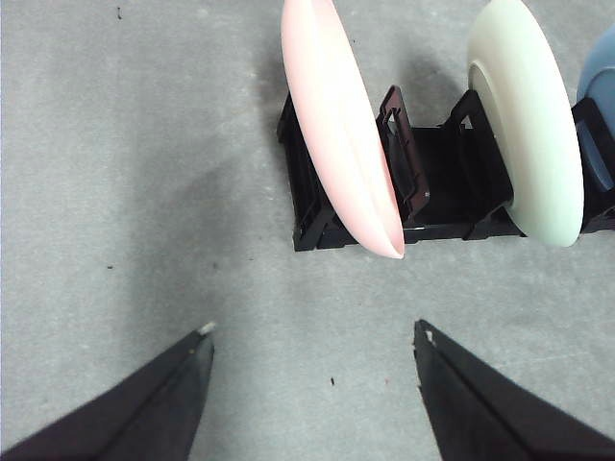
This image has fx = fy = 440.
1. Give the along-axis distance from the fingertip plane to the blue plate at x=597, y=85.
32.4 cm.
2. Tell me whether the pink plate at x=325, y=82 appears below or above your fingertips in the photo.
Above.
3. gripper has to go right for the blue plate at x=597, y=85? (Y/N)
Y.
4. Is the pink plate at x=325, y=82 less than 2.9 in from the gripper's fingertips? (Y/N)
N.
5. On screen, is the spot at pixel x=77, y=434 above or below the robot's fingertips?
Below.
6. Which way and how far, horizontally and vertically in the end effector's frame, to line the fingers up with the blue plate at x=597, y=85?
Right 26.2 cm, up 5.5 cm.
